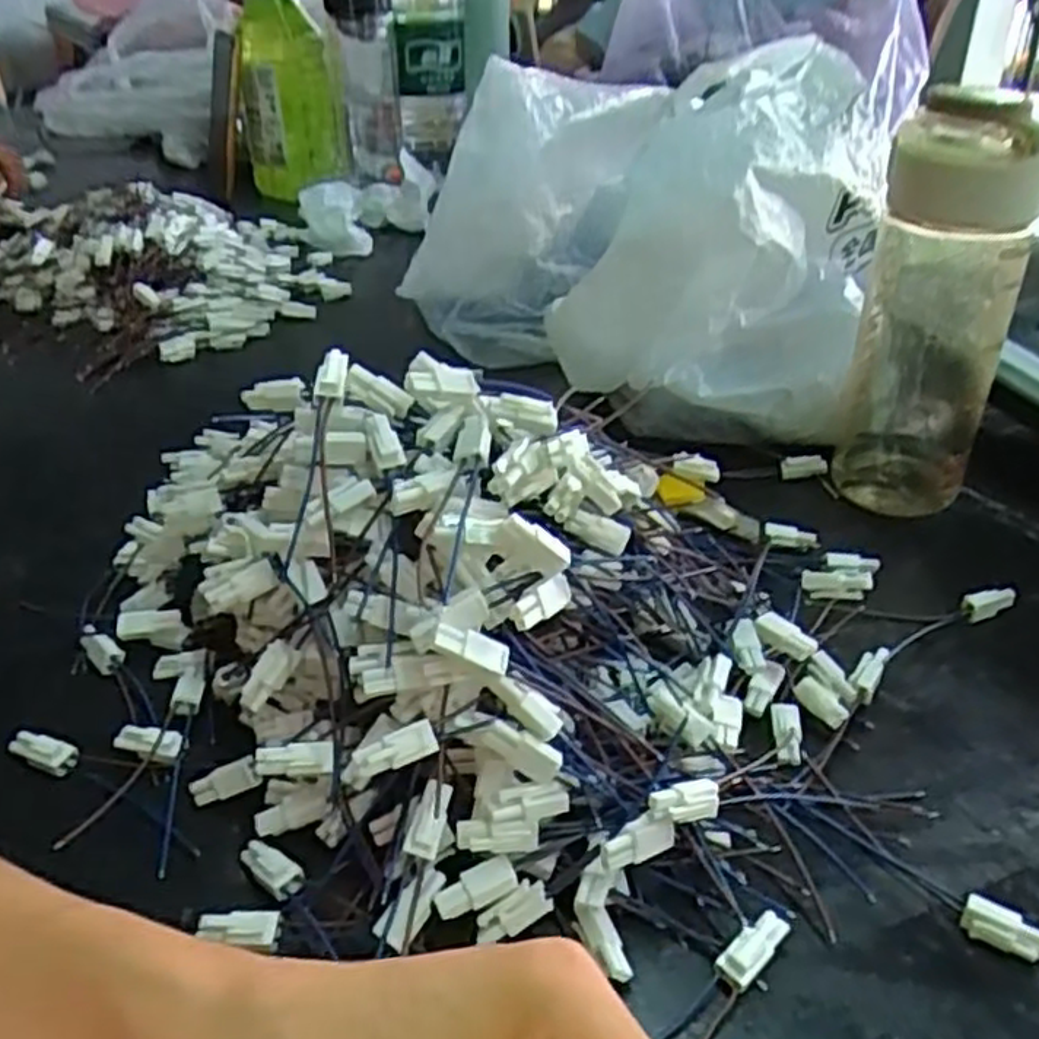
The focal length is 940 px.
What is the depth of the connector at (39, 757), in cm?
34.3
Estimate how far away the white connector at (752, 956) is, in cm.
28.0
